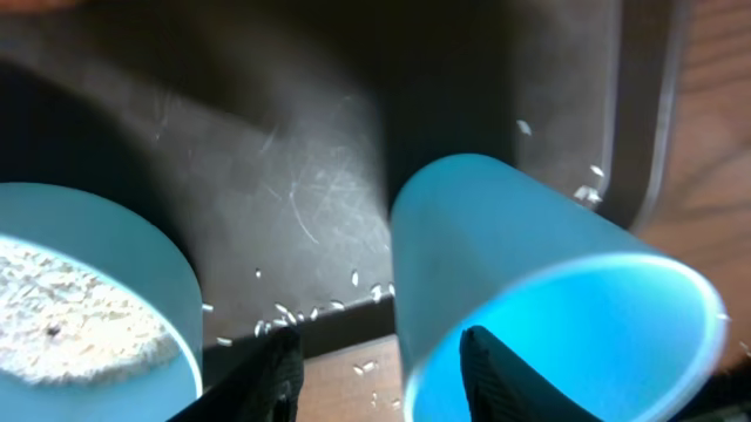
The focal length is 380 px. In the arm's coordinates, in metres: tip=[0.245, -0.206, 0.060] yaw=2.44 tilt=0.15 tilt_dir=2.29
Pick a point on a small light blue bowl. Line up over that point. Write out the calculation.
Small light blue bowl: pixel (61, 220)
Where the gripper would land: (351, 217)
Offset right in the picture ≈ -0.086 m
Offset up in the picture ≈ 0.020 m
Picture right, in the arm's axes = (cos(yaw), sin(yaw)) = (cos(2.44), sin(2.44)) = (-0.764, 0.645)
Picture up, in the arm's axes = (-sin(yaw), cos(yaw)) = (-0.645, -0.764)
Move = offset right × picture right + offset up × picture up = -0.086 × (-0.764, 0.645) + 0.020 × (-0.645, -0.764) = (0.053, -0.071) m
Goal = tip + move = (0.245, -0.206) + (0.053, -0.071) = (0.298, -0.277) m
Length of the move = √(0.053² + (-0.071)²) = 0.089 m
Lined up before moving (within 0.02 m)? 0.089 ≥ 0.02, so no
